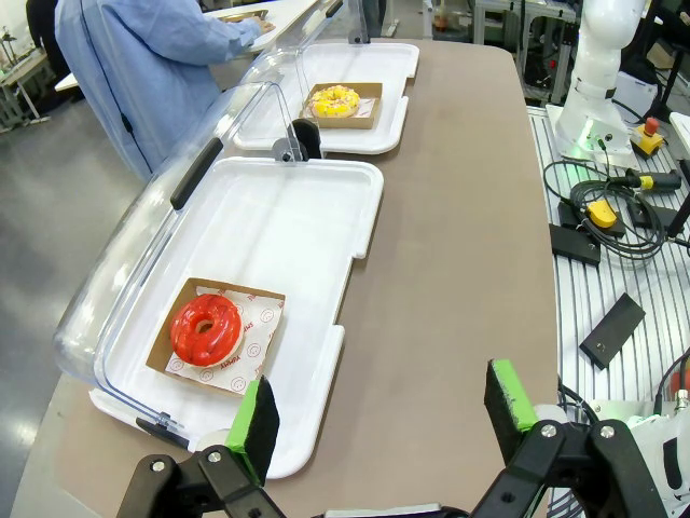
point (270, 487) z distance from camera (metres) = 0.35
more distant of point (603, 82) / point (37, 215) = point (37, 215)
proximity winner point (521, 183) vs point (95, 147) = point (521, 183)
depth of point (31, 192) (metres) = 2.34
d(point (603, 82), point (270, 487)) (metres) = 0.97
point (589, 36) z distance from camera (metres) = 0.63
